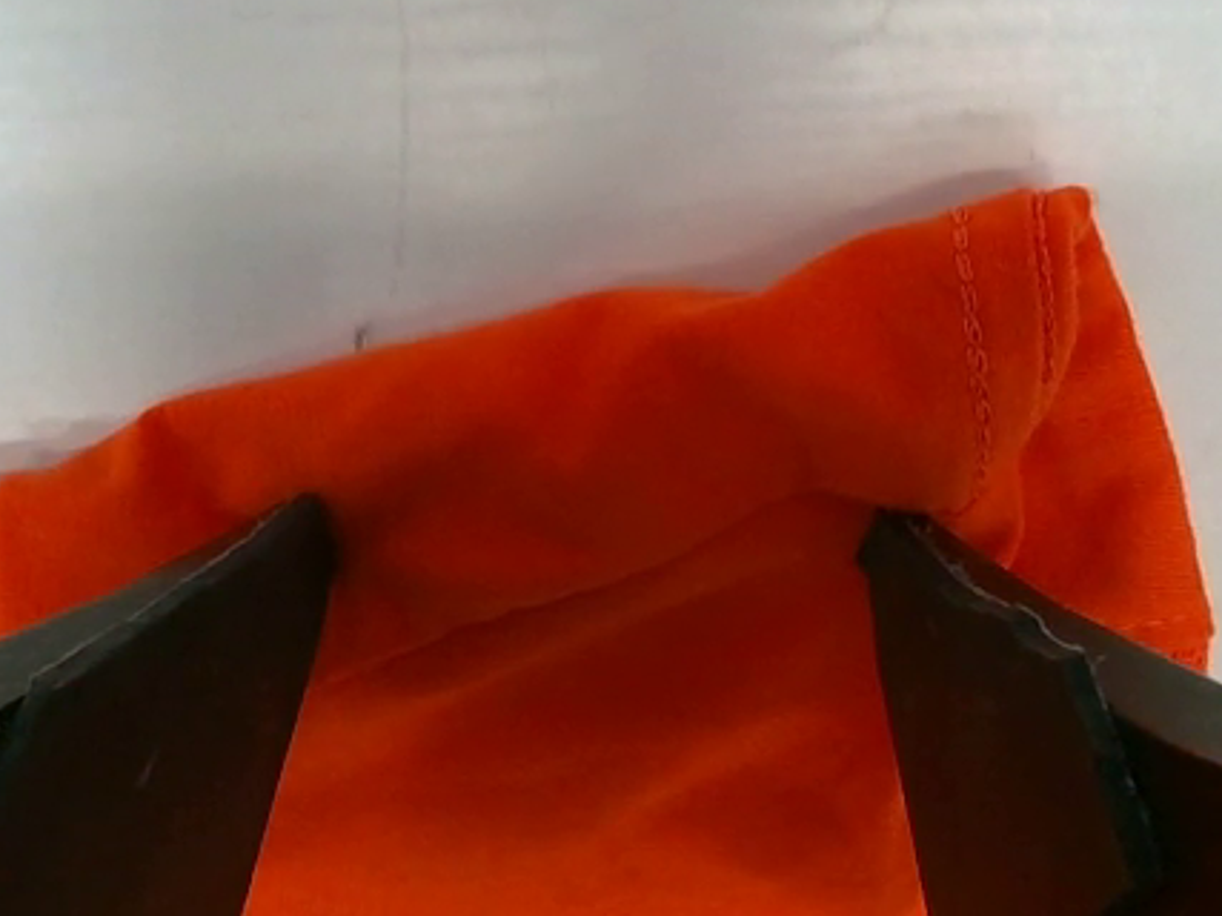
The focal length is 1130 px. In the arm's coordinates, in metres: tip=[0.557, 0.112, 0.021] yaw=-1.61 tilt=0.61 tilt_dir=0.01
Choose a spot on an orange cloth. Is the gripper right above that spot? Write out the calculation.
Orange cloth: at (593, 834)
Spot straight below the gripper: (594, 531)
Gap right in the picture: about 0.001 m
Gap up in the picture: about -0.039 m
Picture right, in the arm's axes = (cos(yaw), sin(yaw)) = (cos(-1.61), sin(-1.61)) = (-0.039, -0.999)
Picture up, in the arm's axes = (-sin(yaw), cos(yaw)) = (0.999, -0.039)
Move = gap right * picture right + gap up * picture up = 0.001 * (-0.039, -0.999) + (-0.039) * (0.999, -0.039) = (-0.039, 0.001) m
New position = tip + move = (0.557, 0.112) + (-0.039, 0.001) = (0.518, 0.113) m
Distance to move = sqrt((-0.039)^2 + 0.001^2) = 0.039 m
Lined up (within 0.02 m)? 0.039 >= 0.02, so no
